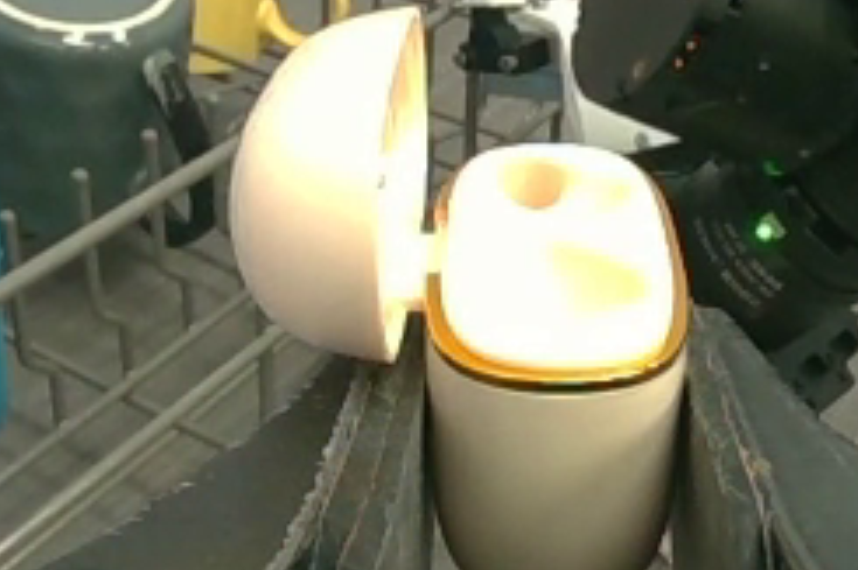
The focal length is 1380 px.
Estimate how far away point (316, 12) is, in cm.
70.3
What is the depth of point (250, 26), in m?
0.594
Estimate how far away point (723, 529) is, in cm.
9.3
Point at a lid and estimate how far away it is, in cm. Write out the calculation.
Pixel: (327, 173)
Opposite edges: (330, 26), (330, 351)
Apparent size = 351 - 26 = 325 px
Real size ~ 2.7 cm
Depth = focal length * real size / apparent size = 1380 * 2.7 / 325 = 11.5 cm
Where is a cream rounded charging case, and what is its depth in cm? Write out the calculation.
Pixel: (548, 281)
Opposite edges: (302, 43), (663, 515)
Apparent size = sqrt((663 - 302)**2 + (515 - 43)**2) = 594 px
Real size ~ 5.0 cm
Depth = focal length * real size / apparent size = 1380 * 5.0 / 594 = 11.6 cm
